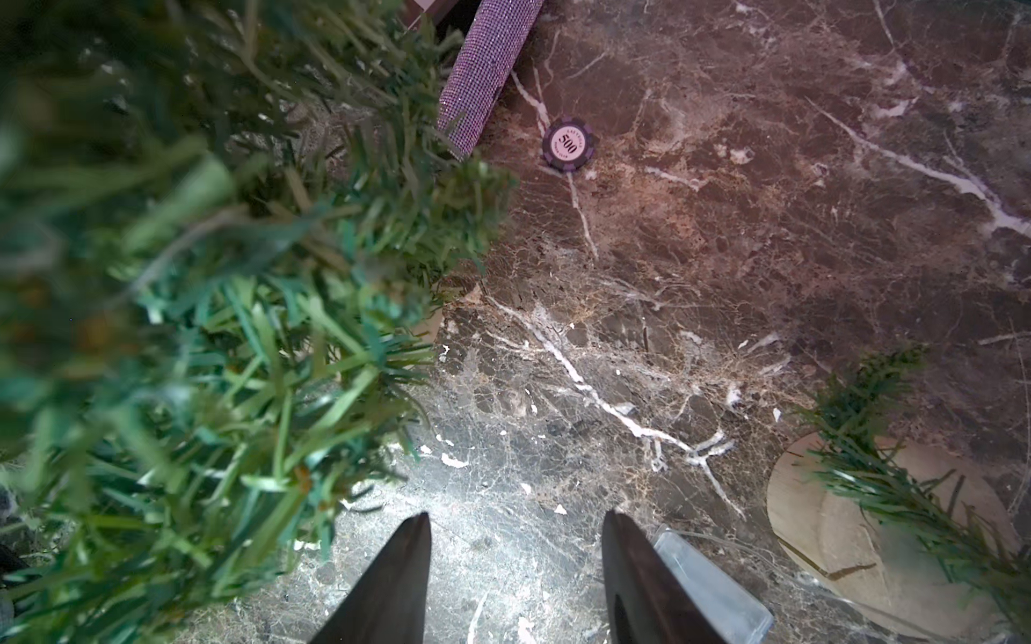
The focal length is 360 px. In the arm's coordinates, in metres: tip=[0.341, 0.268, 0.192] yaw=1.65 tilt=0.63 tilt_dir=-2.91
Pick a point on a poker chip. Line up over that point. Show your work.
Poker chip: at (567, 146)
Going straight down, the gripper lands at: (538, 443)
Offset right in the picture ≈ 0.024 m
Offset up in the picture ≈ 0.214 m
Picture right, in the arm's axes = (cos(yaw), sin(yaw)) = (cos(1.65), sin(1.65)) = (-0.079, 0.997)
Picture up, in the arm's axes = (-sin(yaw), cos(yaw)) = (-0.997, -0.079)
Move = offset right × picture right + offset up × picture up = 0.024 × (-0.079, 0.997) + 0.214 × (-0.997, -0.079) = (-0.215, 0.007) m
Target = tip + move = (0.341, 0.268) + (-0.215, 0.007) = (0.126, 0.275) m
Distance to move = √((-0.215)² + 0.007²) = 0.215 m
Lined up to begin with (within 0.02 m)? 0.215 ≥ 0.02, so no
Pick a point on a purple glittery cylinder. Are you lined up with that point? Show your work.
Purple glittery cylinder: at (502, 21)
Going straight down, the gripper lands at: (538, 443)
Offset right in the picture ≈ -0.024 m
Offset up in the picture ≈ 0.289 m
Picture right, in the arm's axes = (cos(yaw), sin(yaw)) = (cos(1.65), sin(1.65)) = (-0.079, 0.997)
Picture up, in the arm's axes = (-sin(yaw), cos(yaw)) = (-0.997, -0.079)
Move = offset right × picture right + offset up × picture up = -0.024 × (-0.079, 0.997) + 0.289 × (-0.997, -0.079) = (-0.286, -0.047) m
Target = tip + move = (0.341, 0.268) + (-0.286, -0.047) = (0.055, 0.221) m
Distance to move = √((-0.286)² + (-0.047)²) = 0.290 m
Lined up (within 0.02 m)? 0.290 ≥ 0.02, so no
